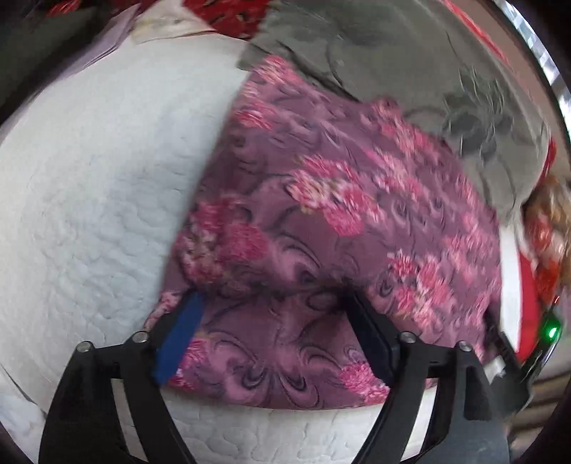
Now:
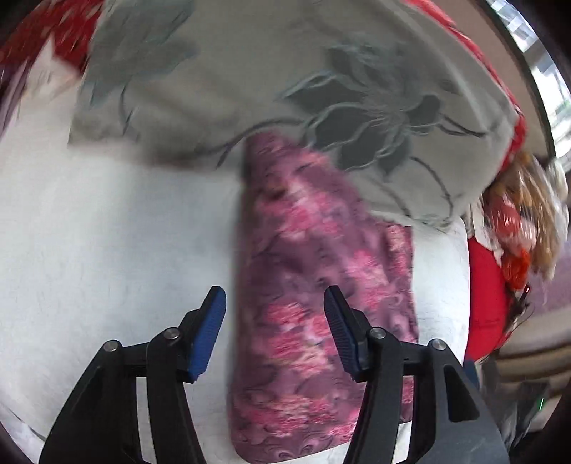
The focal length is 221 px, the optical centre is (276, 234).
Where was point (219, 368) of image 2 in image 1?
hidden
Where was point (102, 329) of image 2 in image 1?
hidden
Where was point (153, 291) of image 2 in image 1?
hidden
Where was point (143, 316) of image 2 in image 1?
hidden
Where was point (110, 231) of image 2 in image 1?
hidden
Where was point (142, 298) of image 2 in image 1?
hidden
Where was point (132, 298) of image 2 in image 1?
hidden
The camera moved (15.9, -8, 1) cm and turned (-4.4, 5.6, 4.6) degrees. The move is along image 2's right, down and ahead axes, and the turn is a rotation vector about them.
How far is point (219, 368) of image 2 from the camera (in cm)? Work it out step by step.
Same point in image 1: hidden, so can't triangulate
Estimated depth ≈ 18.4 cm
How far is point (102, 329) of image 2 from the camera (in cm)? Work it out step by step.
Same point in image 1: hidden, so can't triangulate
Estimated depth ≈ 15.2 cm
